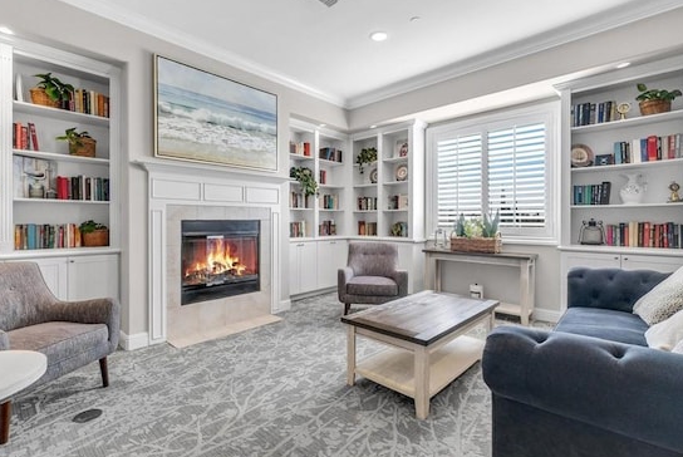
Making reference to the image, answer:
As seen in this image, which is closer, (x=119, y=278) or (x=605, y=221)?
(x=119, y=278)

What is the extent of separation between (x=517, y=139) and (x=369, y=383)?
3521mm

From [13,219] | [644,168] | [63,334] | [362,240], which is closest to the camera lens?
[63,334]

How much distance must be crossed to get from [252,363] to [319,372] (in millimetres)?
573

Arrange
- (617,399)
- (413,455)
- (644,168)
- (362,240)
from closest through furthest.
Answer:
(617,399) → (413,455) → (644,168) → (362,240)

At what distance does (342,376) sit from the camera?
2.63 meters

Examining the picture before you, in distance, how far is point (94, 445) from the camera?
5.82ft

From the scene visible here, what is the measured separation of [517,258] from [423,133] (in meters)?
2.27

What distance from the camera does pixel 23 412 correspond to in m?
2.01

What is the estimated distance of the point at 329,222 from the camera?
5.69 metres

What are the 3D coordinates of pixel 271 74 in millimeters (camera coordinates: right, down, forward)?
(-872, -1907, 4175)

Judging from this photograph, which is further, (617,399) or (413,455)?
(413,455)

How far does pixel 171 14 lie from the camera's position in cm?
298

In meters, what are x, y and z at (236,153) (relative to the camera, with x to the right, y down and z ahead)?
(-1.19, -0.85, 3.81)

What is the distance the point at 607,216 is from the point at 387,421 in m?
3.38

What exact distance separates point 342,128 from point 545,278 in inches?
135

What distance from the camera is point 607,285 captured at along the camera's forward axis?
9.18 feet

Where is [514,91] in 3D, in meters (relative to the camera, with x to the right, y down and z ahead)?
(1.90, -1.53, 3.87)

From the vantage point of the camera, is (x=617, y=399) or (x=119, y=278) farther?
(x=119, y=278)

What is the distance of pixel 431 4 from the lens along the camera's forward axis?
2.91 m

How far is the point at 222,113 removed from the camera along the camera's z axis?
3.66m

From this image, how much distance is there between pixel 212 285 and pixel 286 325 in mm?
930

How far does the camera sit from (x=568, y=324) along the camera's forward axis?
7.90 ft
